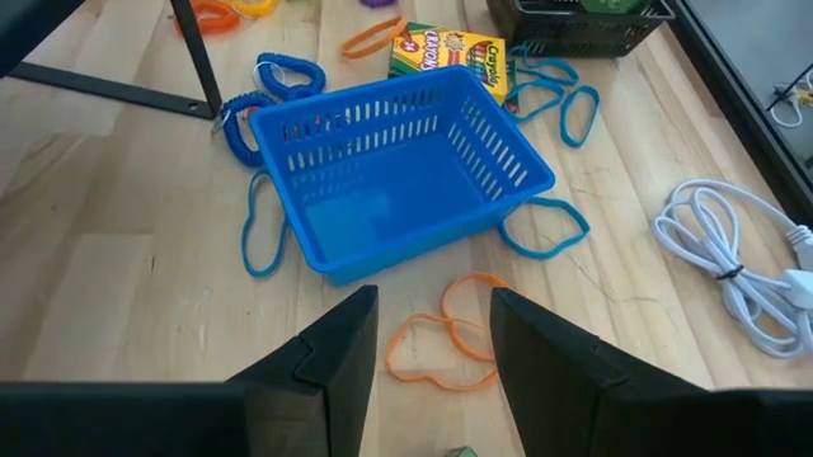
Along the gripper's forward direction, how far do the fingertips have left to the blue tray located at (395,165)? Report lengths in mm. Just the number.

206

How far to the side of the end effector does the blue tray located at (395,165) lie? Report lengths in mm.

left 16

